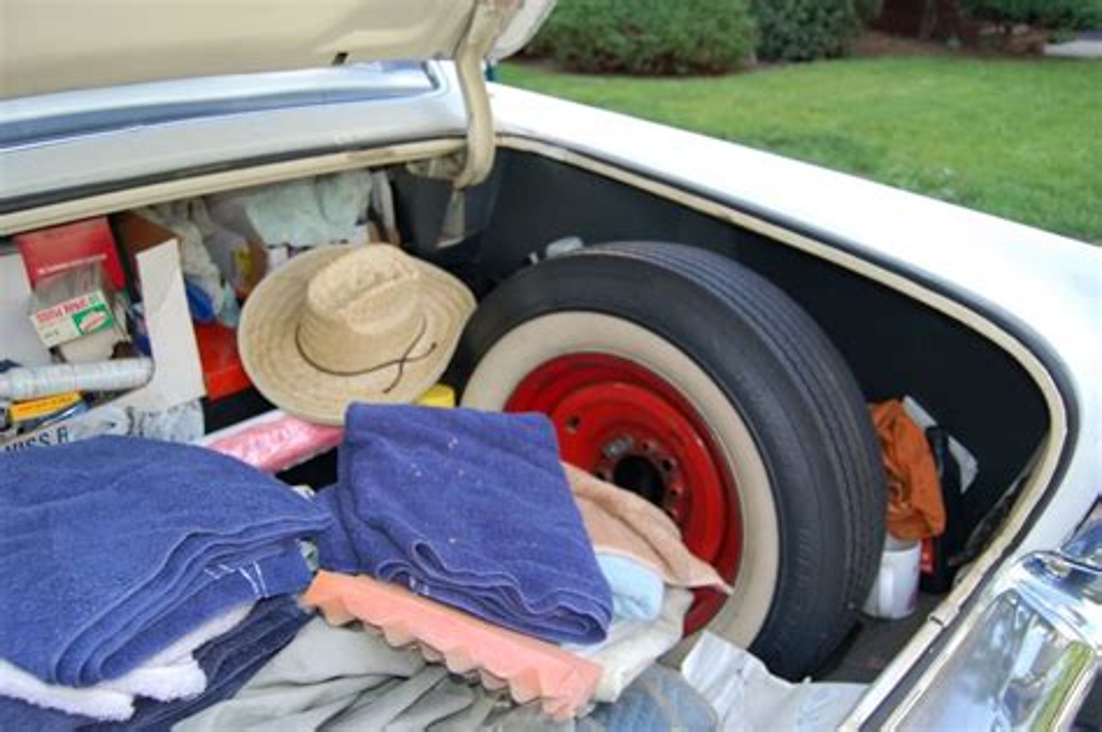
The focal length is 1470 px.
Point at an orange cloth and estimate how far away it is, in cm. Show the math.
Position in the image: (461, 642)
Endpoints: (312, 584), (591, 693)
Size in pixels = √((591 − 312)² + (693 − 584)²) = 300 px
Physical size ≈ 32.3 cm
Distance from the camera = focal length × physical size / size in pixels = 1470 × 32.3 / 300 = 158.3 cm
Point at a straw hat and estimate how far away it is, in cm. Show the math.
Position in the image: (349, 328)
Endpoints: (242, 354), (473, 303)
Size in pixels = √((473 − 242)² + (354 − 303)²) = 237 px
Physical size ≈ 33.9 cm
Distance from the camera = focal length × physical size / size in pixels = 1470 × 33.9 / 237 = 210.3 cm
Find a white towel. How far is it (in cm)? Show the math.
Position in the image: (635, 644)
Endpoints: (594, 693), (691, 593)
Size in pixels = √((691 − 594)² + (693 − 593)²) = 139 px
Physical size ≈ 16.2 cm
Distance from the camera = focal length × physical size / size in pixels = 1470 × 16.2 / 139 = 171.3 cm
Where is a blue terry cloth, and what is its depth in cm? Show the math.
Position in the image: (468, 517)
Endpoints: (342, 445), (610, 603)
Size in pixels = √((610 − 342)² + (603 − 445)²) = 311 px
Physical size ≈ 36.1 cm
Distance from the camera = focal length × physical size / size in pixels = 1470 × 36.1 / 311 = 170.6 cm
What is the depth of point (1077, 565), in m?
1.450
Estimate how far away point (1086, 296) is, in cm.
181.7
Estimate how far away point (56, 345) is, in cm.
193.4
